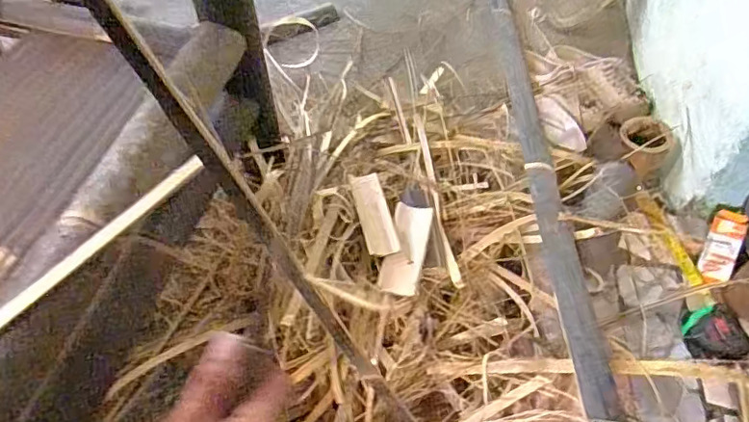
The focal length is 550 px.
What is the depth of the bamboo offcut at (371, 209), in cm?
81.8
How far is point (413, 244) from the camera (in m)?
0.797
